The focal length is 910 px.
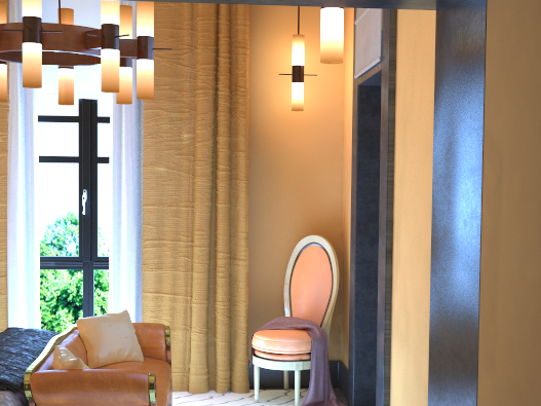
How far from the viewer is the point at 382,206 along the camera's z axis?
16.4 ft

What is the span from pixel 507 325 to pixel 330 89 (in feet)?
15.1

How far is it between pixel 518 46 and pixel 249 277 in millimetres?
4667

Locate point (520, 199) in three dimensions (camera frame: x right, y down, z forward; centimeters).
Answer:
(60, -1, 218)

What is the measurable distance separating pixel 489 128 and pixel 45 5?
16.6 feet

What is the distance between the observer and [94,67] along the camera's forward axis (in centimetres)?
683

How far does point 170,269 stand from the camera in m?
6.54

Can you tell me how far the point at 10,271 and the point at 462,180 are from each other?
14.7 feet

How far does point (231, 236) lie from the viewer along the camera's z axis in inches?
259

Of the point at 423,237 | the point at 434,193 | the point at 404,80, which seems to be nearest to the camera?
the point at 434,193

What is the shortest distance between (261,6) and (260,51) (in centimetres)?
33

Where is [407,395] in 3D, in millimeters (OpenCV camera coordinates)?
(678, 953, 4467)

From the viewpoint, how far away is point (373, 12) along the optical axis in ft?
17.3

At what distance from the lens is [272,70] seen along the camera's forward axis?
22.0 ft

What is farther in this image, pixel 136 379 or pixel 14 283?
pixel 14 283

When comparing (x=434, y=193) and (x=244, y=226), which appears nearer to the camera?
(x=434, y=193)

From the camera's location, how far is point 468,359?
2.59 meters

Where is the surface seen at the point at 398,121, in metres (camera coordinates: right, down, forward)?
(0.67, -0.42, 4.77)

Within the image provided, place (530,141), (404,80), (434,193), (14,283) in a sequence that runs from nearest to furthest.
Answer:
(530,141), (434,193), (404,80), (14,283)

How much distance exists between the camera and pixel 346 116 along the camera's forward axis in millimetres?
6677

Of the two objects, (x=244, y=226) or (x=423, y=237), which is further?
(x=244, y=226)

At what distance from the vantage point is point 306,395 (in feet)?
21.2

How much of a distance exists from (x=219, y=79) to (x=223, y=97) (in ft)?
0.43
